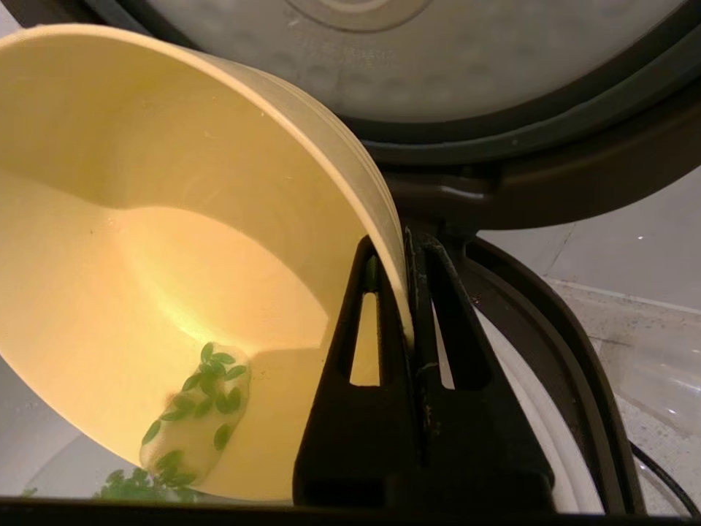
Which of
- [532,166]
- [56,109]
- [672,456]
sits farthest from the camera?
[672,456]

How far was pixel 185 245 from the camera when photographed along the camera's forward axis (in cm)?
18.0

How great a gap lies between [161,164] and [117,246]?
39 millimetres

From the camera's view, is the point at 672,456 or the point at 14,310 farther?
the point at 672,456

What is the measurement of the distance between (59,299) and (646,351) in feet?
1.39

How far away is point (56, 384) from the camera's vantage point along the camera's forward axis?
158 millimetres

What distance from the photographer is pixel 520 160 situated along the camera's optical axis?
0.597 ft

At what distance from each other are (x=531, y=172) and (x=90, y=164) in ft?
0.52

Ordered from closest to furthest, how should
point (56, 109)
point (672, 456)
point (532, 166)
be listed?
point (56, 109) < point (532, 166) < point (672, 456)

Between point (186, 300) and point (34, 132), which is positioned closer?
point (34, 132)

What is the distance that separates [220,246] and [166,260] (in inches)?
0.92

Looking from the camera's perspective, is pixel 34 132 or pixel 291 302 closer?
pixel 34 132

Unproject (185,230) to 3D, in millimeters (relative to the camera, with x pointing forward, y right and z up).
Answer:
(178, -62, 12)

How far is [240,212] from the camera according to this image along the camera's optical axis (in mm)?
171

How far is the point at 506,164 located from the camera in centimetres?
18.5

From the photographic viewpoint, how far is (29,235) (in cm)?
15.5

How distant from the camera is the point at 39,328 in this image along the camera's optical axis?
159 millimetres

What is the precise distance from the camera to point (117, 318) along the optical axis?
0.18m

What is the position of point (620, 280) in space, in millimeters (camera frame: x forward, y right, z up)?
(401, 233, -15)

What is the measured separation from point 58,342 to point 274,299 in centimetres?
7.6

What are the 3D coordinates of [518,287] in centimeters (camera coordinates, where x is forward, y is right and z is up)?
(23.3, 8.3, -1.2)

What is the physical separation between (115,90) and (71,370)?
0.313ft

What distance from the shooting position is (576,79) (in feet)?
0.51
